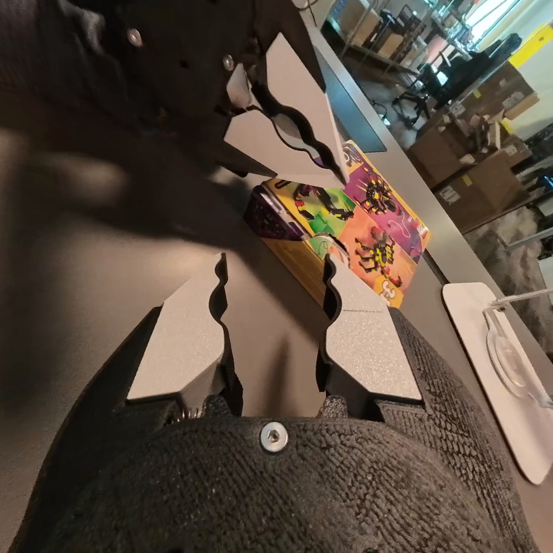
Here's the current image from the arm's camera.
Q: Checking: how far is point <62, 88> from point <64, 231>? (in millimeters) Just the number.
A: 99
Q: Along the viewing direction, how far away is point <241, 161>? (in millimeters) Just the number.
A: 148
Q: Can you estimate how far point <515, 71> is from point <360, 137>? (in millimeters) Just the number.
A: 3845
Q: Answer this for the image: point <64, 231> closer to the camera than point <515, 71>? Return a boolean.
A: true
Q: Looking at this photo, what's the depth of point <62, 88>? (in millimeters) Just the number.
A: 152
